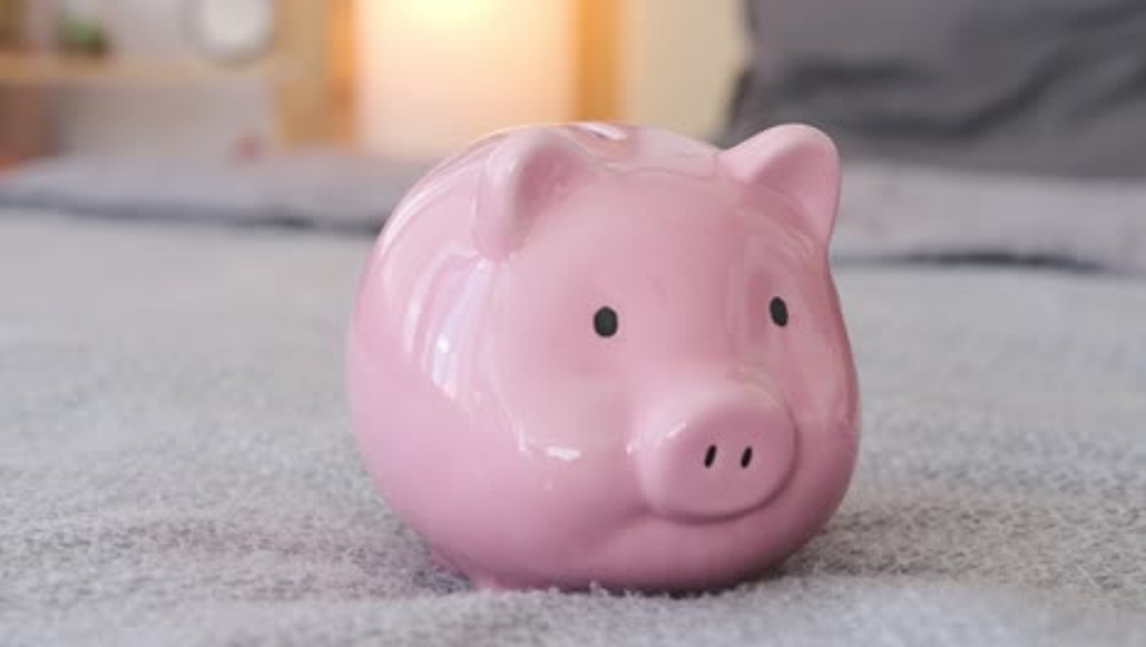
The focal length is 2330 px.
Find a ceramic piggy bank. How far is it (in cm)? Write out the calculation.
Pixel: (608, 359)
Edges: (353, 408), (838, 310)
Apparent span = √((838 - 353)² + (408 - 310)²) = 495 px
Real span ≈ 11.5 cm
Depth = focal length × real span / apparent span = 2330 × 11.5 / 495 = 54.1 cm
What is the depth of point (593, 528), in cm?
53.5
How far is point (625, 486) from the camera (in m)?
0.532
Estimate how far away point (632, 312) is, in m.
0.537
